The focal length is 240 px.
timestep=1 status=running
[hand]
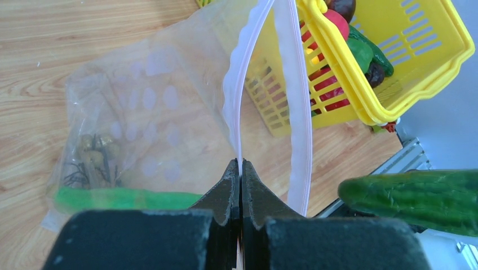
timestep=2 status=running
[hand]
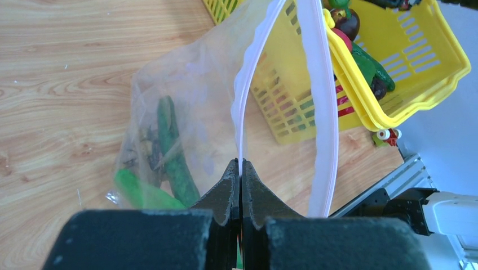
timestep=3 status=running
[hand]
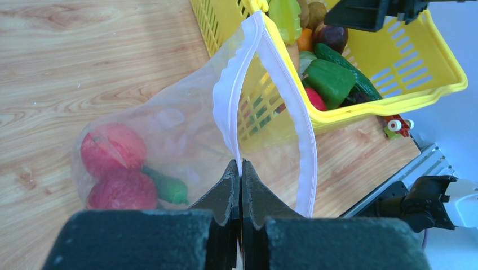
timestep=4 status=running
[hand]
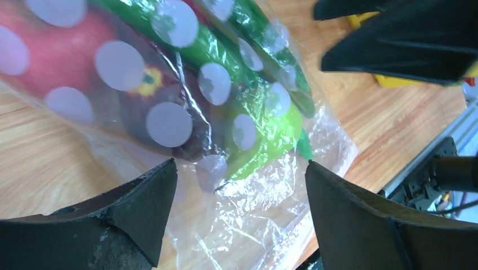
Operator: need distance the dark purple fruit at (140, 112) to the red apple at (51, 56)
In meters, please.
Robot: Around 0.050 meters.
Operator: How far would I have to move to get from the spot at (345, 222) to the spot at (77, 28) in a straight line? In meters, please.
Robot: Roughly 0.152 meters in a straight line.
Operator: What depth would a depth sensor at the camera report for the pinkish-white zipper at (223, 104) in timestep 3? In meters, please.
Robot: Estimated at 0.135 meters.
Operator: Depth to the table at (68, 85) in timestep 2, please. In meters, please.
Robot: 0.363 meters from the camera.
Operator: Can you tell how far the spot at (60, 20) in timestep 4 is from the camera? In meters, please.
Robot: About 0.117 meters.
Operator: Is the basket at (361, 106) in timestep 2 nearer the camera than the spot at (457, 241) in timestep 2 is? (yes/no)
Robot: yes
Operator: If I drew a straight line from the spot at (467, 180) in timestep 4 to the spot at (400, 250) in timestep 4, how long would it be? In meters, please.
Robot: approx 0.469 meters
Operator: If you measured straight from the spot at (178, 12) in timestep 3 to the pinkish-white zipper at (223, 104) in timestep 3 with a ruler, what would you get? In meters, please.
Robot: Roughly 0.480 meters.
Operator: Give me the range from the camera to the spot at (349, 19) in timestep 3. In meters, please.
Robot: Looks like 0.305 meters.
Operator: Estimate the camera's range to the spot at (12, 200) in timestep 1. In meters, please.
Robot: The depth is 0.295 meters.
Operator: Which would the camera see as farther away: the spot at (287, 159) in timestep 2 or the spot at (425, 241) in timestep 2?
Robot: The spot at (425, 241) in timestep 2.
